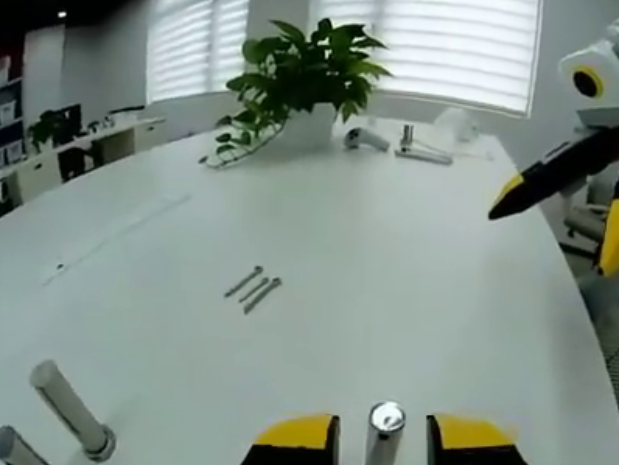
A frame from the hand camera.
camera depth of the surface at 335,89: 0.758 metres.
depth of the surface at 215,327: 0.242 metres.
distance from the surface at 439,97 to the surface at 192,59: 2.619 metres.
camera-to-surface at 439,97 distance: 2.100 metres.
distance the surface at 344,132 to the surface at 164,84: 3.297 metres.
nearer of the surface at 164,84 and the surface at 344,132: The surface at 344,132.
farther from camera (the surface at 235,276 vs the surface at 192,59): The surface at 192,59.
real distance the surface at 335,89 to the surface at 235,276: 0.609 metres.
